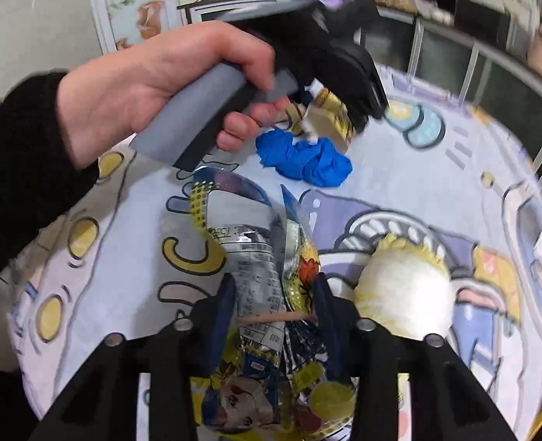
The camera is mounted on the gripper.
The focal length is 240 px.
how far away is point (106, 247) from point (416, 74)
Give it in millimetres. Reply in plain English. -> Going straight from point (416, 74) to point (106, 247) covers 1819mm.
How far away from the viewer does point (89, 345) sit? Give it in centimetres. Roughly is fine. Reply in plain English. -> Looking through the camera, point (89, 345) is about 12cm away.
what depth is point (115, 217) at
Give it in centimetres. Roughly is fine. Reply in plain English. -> In camera coordinates, point (115, 217) has a depth of 20cm.
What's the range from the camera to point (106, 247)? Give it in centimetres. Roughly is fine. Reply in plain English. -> From where the picture was taken, point (106, 247) is about 18cm away.
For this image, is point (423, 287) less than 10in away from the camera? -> Yes.
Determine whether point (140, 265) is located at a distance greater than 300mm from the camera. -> No.
